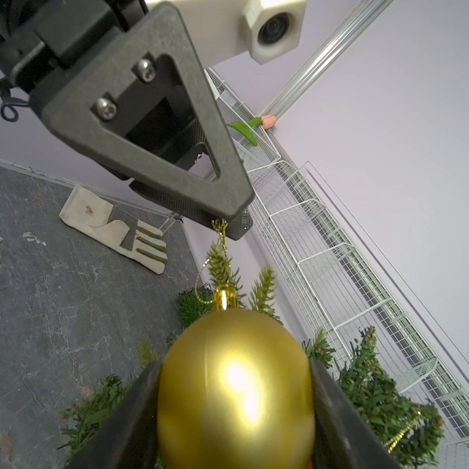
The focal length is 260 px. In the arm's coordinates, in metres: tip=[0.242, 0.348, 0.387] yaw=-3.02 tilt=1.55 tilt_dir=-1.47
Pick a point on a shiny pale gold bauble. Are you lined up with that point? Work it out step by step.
Shiny pale gold bauble: at (234, 396)
Spot straight below the gripper: (231, 379)
Error right in the image ≈ -0.013 m
Error up in the image ≈ -0.018 m
Image right, in the arm's axes = (cos(yaw), sin(yaw)) = (cos(-3.02), sin(-3.02)) = (-0.993, -0.121)
Image up, in the arm's axes = (-sin(yaw), cos(yaw)) = (0.121, -0.993)
Move = error right × image right + error up × image up = -0.013 × (-0.993, -0.121) + (-0.018) × (0.121, -0.993) = (0.011, 0.019) m
New position = tip + move = (0.242, 0.348) + (0.011, 0.019) = (0.253, 0.367) m
Length of the move = √(0.011² + 0.019²) = 0.022 m
Lined up (within 0.02 m)? 0.022 ≥ 0.02, so no
